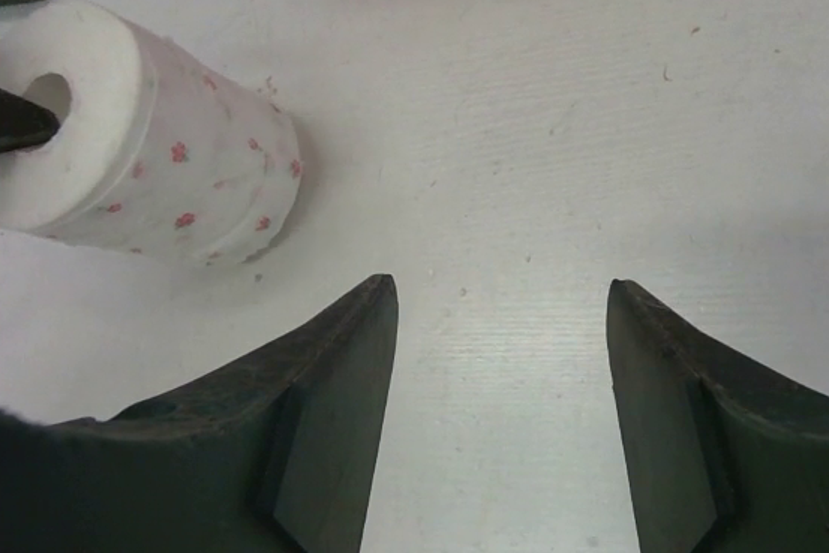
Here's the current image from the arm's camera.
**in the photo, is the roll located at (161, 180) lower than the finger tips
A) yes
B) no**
B

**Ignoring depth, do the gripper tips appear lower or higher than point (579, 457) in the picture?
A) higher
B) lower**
A

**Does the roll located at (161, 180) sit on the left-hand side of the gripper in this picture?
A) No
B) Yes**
B

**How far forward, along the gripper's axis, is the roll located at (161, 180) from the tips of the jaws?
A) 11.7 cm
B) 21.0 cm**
A

